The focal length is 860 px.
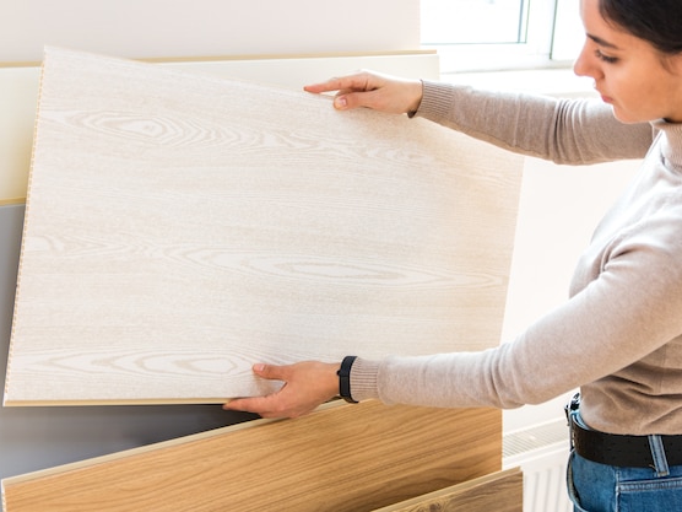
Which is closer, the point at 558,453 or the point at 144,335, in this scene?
the point at 144,335

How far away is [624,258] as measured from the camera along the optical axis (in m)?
1.12

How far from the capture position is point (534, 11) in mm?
2517

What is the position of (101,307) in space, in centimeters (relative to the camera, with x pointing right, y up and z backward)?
(-34, -7, -122)

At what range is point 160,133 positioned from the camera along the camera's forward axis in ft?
4.07

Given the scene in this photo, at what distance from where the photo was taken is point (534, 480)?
220 centimetres

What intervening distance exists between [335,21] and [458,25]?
94cm

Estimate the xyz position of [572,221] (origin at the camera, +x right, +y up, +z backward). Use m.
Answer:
(0.60, 0.09, -2.23)

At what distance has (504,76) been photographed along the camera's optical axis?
7.66ft

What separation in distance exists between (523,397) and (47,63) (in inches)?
31.5

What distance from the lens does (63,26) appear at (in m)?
1.38

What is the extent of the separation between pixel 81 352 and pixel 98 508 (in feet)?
0.76

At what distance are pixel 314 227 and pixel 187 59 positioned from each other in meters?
0.35

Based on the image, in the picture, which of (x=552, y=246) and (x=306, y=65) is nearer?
(x=306, y=65)

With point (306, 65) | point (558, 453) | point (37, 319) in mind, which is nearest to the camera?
point (37, 319)

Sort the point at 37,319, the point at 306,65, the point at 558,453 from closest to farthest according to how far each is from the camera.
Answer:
the point at 37,319 → the point at 306,65 → the point at 558,453

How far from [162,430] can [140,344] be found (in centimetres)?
21

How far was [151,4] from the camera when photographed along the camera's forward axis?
1.44 meters

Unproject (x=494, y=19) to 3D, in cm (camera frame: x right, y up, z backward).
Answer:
(45, 70, -254)

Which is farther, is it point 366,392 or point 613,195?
point 613,195

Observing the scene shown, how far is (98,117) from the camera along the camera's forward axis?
1195 millimetres

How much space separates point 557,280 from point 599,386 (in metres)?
0.96

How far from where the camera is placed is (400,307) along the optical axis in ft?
4.95
